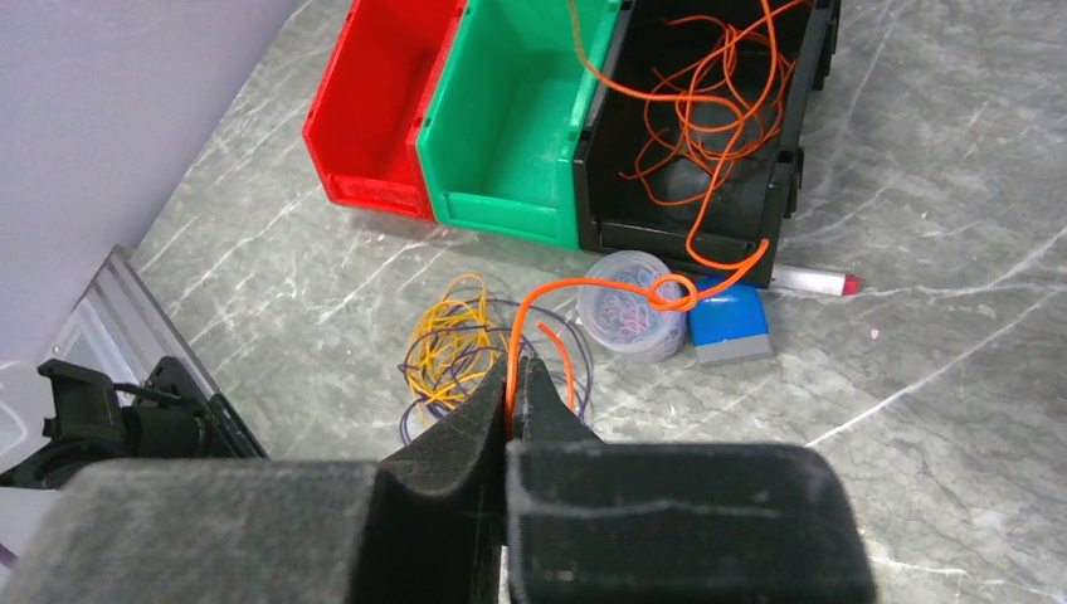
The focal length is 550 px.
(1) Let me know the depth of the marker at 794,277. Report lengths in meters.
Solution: Around 0.325 m
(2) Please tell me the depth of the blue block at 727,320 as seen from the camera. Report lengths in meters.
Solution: Around 0.321 m
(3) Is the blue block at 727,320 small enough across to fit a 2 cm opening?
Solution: No
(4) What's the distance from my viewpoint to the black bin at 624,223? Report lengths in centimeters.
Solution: Around 33.6 cm
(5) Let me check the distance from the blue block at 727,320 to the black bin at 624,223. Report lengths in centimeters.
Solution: Around 8.4 cm
